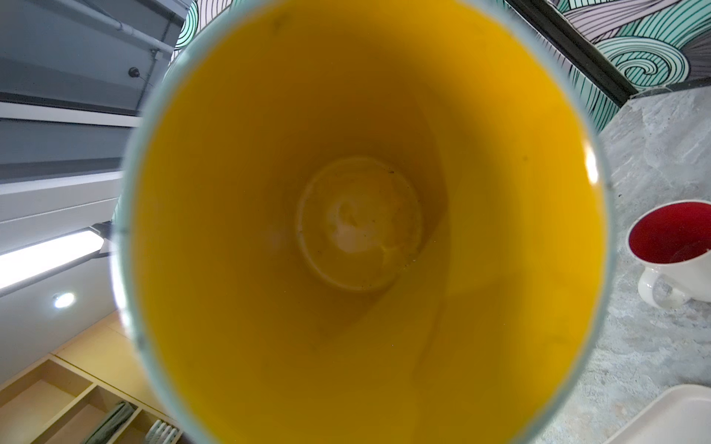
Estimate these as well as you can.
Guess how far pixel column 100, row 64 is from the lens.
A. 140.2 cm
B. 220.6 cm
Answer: B
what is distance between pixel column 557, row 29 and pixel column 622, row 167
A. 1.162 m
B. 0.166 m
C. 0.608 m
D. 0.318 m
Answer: D
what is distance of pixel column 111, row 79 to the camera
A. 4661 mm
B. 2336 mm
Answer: B
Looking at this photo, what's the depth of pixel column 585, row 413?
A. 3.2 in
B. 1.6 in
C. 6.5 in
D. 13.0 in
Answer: D
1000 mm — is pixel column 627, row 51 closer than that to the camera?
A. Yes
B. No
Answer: A
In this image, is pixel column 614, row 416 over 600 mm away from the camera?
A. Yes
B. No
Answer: B
